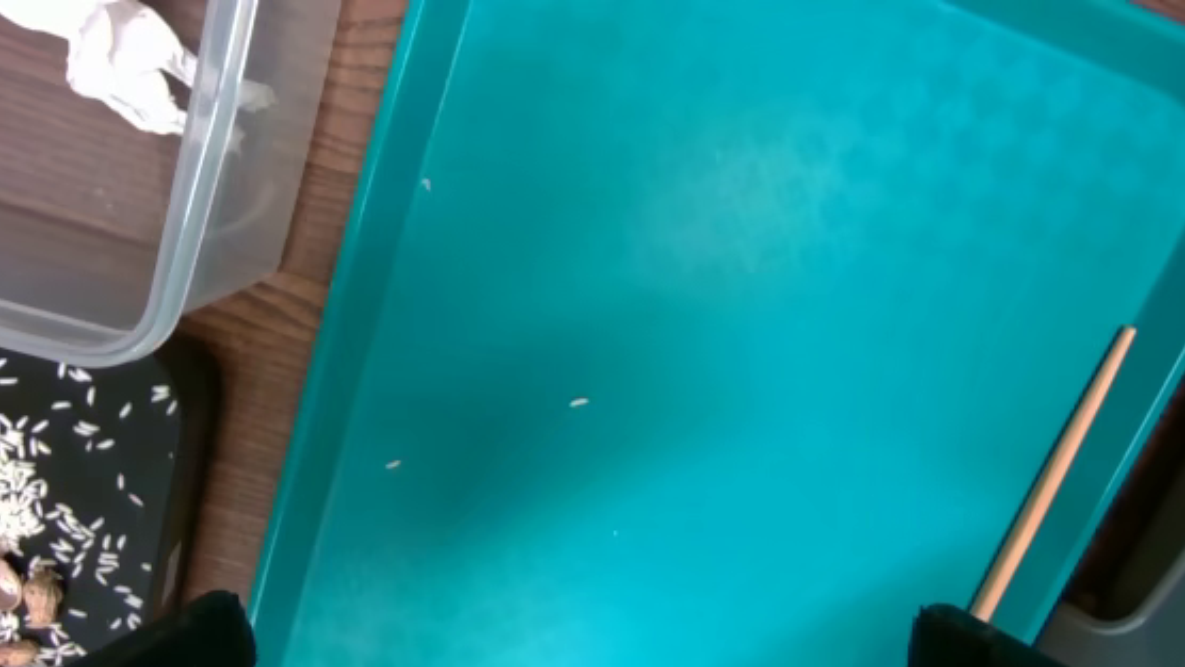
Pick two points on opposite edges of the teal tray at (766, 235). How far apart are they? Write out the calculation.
Real size ≈ 31.9 cm
Edge pixels: (307, 383), (1173, 383)
Size in the image = 1173 - 307 = 866 px
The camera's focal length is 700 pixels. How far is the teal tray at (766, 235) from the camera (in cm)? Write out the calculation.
Depth = focal length * real size / size in the image = 700 * 31.9 / 866 = 25.8 cm
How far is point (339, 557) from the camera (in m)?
0.274
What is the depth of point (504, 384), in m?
0.260
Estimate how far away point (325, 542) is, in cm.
27.3
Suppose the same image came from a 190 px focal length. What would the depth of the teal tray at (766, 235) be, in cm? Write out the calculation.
Depth = focal length * real size / size in the image = 190 * 31.9 / 866 = 7.0 cm
